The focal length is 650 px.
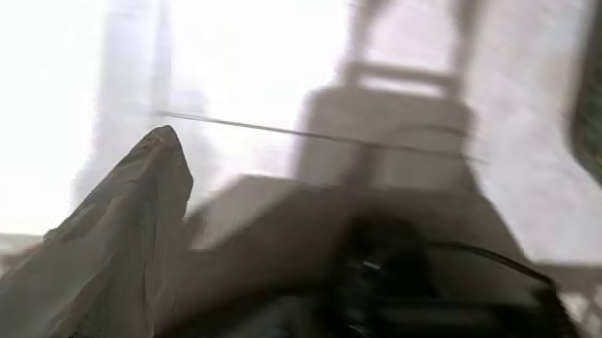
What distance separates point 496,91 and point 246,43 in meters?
0.267

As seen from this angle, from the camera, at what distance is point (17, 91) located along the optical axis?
0.577m

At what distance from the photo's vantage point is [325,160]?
66.4cm

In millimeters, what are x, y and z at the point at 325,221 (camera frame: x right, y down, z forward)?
(28, 55, 687)

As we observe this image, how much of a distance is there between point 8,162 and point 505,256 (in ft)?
1.756

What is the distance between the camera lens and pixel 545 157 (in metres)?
0.717

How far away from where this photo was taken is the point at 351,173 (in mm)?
676

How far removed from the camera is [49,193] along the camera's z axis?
0.616 meters

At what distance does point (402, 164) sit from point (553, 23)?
214 mm

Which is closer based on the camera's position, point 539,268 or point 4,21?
point 4,21

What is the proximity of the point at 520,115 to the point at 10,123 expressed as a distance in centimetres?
50.1

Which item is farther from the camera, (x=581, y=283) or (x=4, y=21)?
(x=581, y=283)

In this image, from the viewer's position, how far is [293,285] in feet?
2.309

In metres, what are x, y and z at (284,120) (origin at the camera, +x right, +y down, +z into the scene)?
(-0.013, -0.048, 0.640)

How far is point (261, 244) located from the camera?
0.680 meters

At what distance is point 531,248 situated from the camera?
76.6cm

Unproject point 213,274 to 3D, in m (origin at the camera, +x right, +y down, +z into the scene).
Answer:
(-0.088, 0.109, 0.679)

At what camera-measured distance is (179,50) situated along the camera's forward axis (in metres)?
0.594

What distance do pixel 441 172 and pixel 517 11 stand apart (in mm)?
184

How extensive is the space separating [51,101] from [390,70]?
1.024 ft
